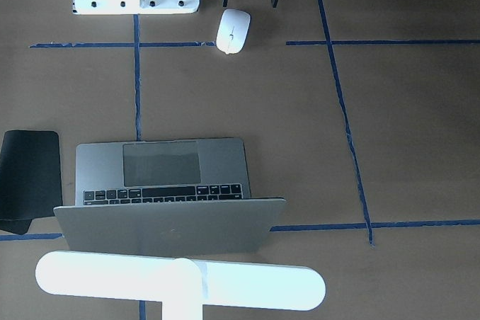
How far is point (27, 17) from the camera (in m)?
1.015
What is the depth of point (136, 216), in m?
0.652
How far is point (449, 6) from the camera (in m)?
1.076
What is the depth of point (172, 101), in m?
0.945
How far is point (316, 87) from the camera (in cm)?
97.3
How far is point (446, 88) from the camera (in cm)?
99.1
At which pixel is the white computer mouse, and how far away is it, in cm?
(234, 25), 100.1 cm
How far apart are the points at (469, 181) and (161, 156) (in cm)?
57.1
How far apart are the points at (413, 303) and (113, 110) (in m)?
0.624
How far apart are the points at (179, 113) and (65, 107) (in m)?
0.217
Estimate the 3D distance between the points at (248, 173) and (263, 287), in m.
0.437
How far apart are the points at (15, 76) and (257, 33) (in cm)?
49.9
